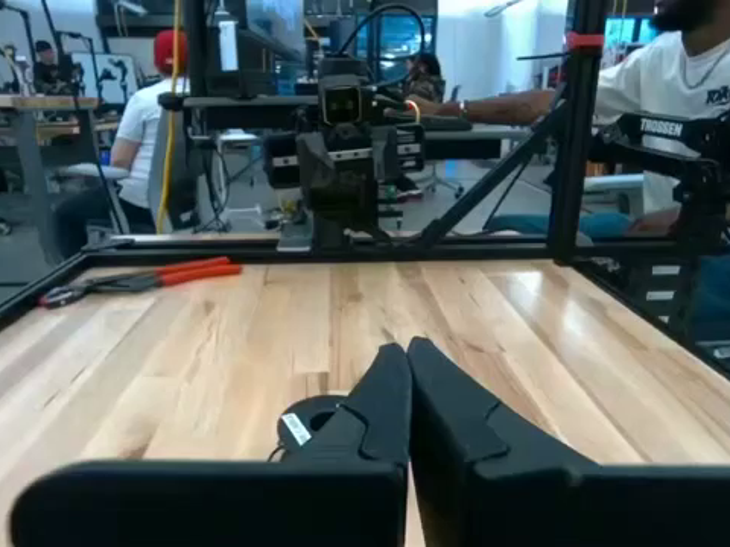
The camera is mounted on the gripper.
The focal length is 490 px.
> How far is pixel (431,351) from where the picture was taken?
The camera is 96 mm from pixel (431,351).
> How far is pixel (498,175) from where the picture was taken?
The camera is 758 mm from pixel (498,175).
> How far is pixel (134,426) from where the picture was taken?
The camera is 389 mm from pixel (134,426).
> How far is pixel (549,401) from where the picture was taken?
The camera is 422 mm from pixel (549,401).
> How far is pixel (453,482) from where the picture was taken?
The camera is 68 mm from pixel (453,482).
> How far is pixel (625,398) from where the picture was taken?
The camera is 425 mm from pixel (625,398).
